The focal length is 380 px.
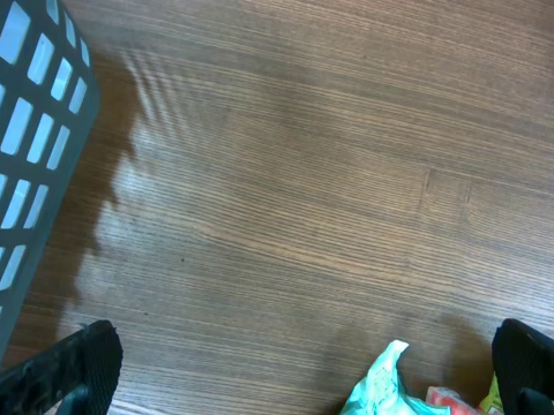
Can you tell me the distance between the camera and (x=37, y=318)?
0.892 feet

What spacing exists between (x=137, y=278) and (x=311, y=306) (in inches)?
4.97

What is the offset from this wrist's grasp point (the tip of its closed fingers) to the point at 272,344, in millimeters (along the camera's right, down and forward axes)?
(-10, 66, 179)

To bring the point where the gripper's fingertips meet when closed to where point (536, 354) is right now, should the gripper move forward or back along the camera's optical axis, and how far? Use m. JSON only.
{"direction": "back", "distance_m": 0.022}

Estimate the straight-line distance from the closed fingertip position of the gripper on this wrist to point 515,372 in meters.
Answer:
0.049

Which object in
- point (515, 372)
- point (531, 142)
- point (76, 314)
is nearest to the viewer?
point (515, 372)

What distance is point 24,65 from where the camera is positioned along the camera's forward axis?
0.615ft

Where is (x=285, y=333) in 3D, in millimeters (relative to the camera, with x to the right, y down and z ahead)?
(7, 93, 275)

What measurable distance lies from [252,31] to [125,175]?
0.485ft

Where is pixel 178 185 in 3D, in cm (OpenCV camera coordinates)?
(-7.2, -1.7, 28.4)

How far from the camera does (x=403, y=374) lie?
27.4 centimetres

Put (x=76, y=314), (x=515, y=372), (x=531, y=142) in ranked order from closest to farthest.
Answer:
1. (x=515, y=372)
2. (x=76, y=314)
3. (x=531, y=142)

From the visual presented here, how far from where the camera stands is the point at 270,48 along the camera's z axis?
0.974ft

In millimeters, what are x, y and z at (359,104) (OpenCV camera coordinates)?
(66, -82, 294)

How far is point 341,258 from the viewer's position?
0.281 metres

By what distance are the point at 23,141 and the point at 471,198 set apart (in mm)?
301

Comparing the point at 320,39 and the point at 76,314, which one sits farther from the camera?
the point at 320,39

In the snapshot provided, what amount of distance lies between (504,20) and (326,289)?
0.908ft

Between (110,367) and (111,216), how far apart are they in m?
0.203

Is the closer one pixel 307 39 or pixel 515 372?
pixel 515 372

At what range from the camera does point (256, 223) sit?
28.3cm

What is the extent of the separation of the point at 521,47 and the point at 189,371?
0.374m

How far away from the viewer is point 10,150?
197 millimetres

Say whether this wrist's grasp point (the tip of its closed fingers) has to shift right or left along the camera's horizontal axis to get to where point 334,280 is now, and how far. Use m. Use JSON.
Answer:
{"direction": "right", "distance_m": 0.036}

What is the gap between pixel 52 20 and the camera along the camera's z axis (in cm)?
19.9

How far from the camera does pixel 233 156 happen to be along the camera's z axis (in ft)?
0.943
